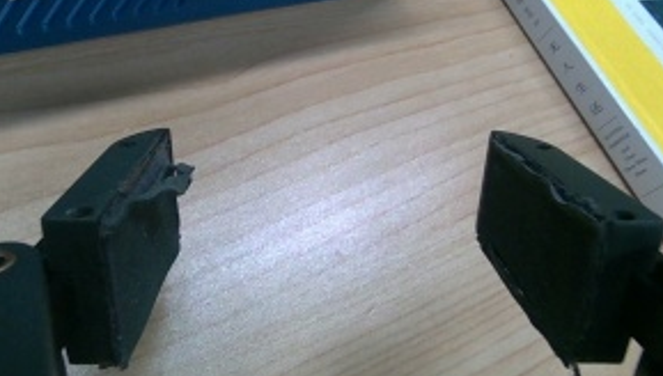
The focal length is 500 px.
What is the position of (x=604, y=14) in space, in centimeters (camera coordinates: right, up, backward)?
(11.5, 7.3, -21.5)

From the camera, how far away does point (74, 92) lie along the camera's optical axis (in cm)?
13.4

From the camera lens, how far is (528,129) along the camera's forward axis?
0.19 m

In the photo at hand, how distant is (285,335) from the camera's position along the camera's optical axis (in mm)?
119

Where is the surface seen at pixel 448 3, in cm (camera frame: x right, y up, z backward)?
(5.0, 7.9, -21.3)

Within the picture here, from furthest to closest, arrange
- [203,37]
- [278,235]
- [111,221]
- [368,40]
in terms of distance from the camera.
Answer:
[368,40]
[203,37]
[278,235]
[111,221]

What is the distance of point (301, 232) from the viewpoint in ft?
0.44

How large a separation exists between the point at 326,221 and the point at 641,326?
80 mm

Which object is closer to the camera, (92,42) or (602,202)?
(602,202)

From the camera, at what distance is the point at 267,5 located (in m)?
0.17

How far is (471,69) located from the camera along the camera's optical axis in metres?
0.19

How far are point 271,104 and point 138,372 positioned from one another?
0.09 metres

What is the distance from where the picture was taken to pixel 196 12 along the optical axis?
6.24 inches

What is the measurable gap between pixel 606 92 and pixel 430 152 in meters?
0.08

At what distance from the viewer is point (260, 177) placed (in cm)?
13.9

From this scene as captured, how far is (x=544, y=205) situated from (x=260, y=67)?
10.7 cm

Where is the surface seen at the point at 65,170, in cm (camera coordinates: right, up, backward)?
(-6.8, 0.4, -12.2)

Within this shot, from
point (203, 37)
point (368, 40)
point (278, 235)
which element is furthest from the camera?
point (368, 40)

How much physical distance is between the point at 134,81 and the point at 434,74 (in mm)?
106

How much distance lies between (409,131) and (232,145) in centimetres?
6.0

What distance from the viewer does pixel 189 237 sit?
0.12 metres

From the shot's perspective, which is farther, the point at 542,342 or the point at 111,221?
the point at 542,342
